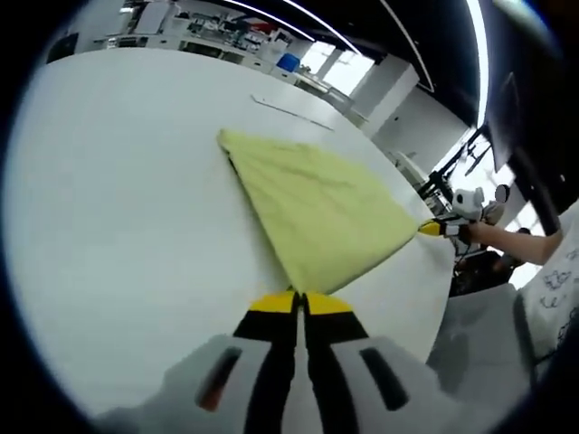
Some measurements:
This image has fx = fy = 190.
Q1. What's the depth to the blue container near (288, 62), in cm?
A1. Estimated at 199.5 centimetres.

Q2. Which of the yellow garment near (317, 212) or point (327, 151) is the shorter distance from the camera?
A2. That would be the yellow garment near (317, 212).

Q3. Is distance camera to point (430, 94) smaller than 260 centimetres? True or false?
A3. False

Q4. How far into the scene is point (342, 112), counting from the camera, in cm?
A4. It's 250.9 centimetres away.

Q5. Depth of point (359, 137) from the viewer, in cm?
A5. Roughly 78.3 centimetres.

